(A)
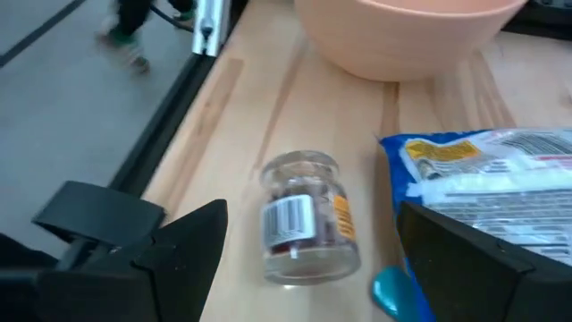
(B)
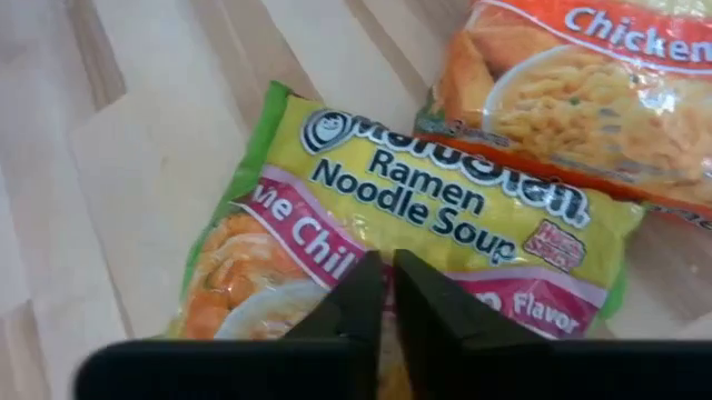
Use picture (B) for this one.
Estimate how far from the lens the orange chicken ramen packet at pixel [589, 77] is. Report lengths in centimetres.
Roughly 11.5 cm.

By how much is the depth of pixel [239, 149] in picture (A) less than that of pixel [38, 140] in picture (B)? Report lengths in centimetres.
3.1 cm.

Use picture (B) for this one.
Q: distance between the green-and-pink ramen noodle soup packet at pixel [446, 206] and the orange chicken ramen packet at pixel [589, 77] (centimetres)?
Roughly 6.4 cm.

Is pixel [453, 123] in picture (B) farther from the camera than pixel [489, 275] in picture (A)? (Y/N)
Y.

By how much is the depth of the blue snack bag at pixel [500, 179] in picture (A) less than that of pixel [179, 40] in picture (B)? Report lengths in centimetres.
8.4 cm.

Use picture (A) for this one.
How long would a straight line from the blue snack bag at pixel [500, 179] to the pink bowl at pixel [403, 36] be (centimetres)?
Roughly 8.6 cm.

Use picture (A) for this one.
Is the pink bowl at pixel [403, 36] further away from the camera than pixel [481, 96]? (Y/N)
N.

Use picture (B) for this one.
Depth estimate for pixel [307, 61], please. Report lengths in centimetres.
Roughly 18.5 cm.

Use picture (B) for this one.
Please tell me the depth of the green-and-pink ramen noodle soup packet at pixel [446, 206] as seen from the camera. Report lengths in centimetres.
Roughly 10.8 cm.

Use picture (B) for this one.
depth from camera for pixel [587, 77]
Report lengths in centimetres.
Roughly 11.5 cm.

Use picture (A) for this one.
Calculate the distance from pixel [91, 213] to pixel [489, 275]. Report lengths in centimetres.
Roughly 16.1 cm.

